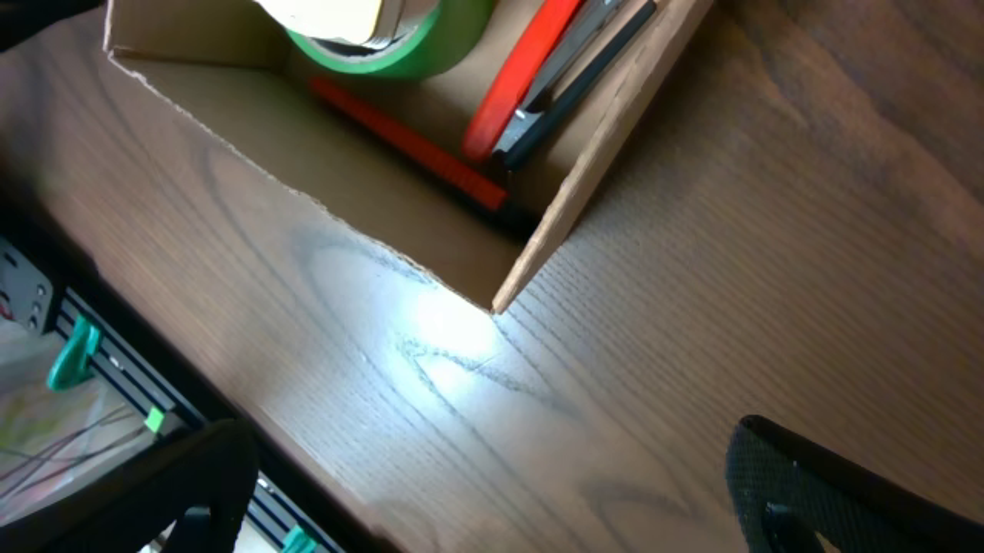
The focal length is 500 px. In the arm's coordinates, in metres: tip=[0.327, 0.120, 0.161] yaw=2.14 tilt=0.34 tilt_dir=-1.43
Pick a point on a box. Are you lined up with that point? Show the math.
Box: pixel (206, 51)
Where the gripper would land: (595, 251)
Error right in the image ≈ -0.180 m
Error up in the image ≈ 0.094 m
Image right, in the arm's axes = (cos(yaw), sin(yaw)) = (cos(2.14), sin(2.14)) = (-0.539, 0.842)
Image up, in the arm's axes = (-sin(yaw), cos(yaw)) = (-0.842, -0.539)
Move = error right × image right + error up × image up = -0.180 × (-0.539, 0.842) + 0.094 × (-0.842, -0.539) = (0.018, -0.202) m
Target = tip + move = (0.327, 0.120) + (0.018, -0.202) = (0.345, -0.082) m
Distance to move = √(0.018² + (-0.202)²) = 0.203 m
Lined up (within 0.02 m)? 0.203 ≥ 0.02, so no
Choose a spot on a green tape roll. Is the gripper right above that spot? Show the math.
Green tape roll: pixel (432, 48)
Where the gripper would land: (595, 251)
Error right in the image ≈ -0.070 m
Error up in the image ≈ 0.092 m
Image right, in the arm's axes = (cos(yaw), sin(yaw)) = (cos(2.14), sin(2.14)) = (-0.539, 0.842)
Image up, in the arm's axes = (-sin(yaw), cos(yaw)) = (-0.842, -0.539)
Move = error right × image right + error up × image up = -0.070 × (-0.539, 0.842) + 0.092 × (-0.842, -0.539) = (-0.040, -0.109) m
Target = tip + move = (0.327, 0.120) + (-0.040, -0.109) = (0.287, 0.011) m
Distance to move = √((-0.040)² + (-0.109)²) = 0.116 m
Lined up (within 0.02 m)? 0.116 ≥ 0.02, so no
